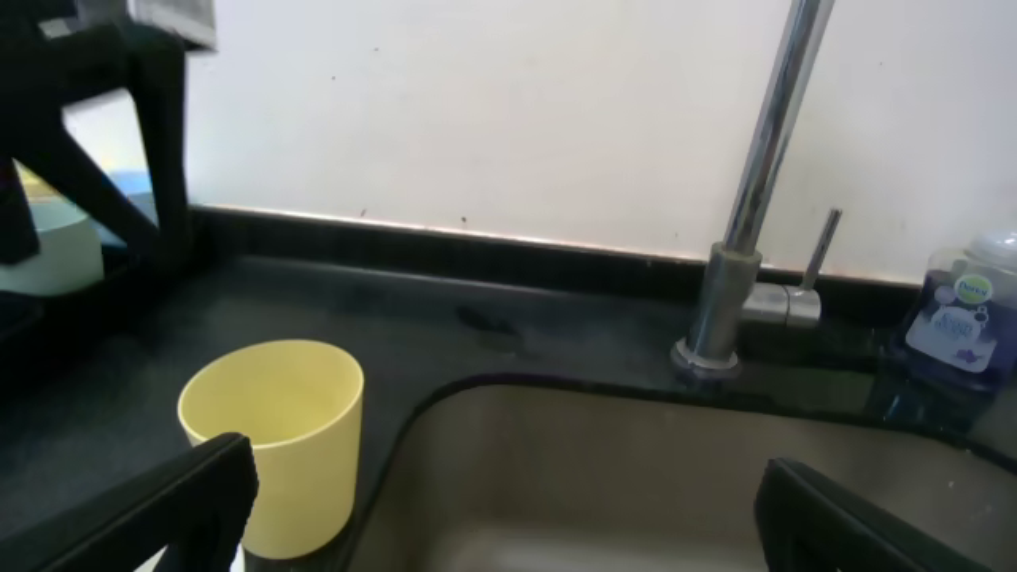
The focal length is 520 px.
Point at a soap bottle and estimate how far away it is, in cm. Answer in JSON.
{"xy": [955, 340], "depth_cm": 43.4}
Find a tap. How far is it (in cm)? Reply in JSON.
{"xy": [736, 301], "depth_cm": 39.7}
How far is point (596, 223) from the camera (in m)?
0.507
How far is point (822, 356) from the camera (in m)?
0.461
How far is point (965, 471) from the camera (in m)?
0.383
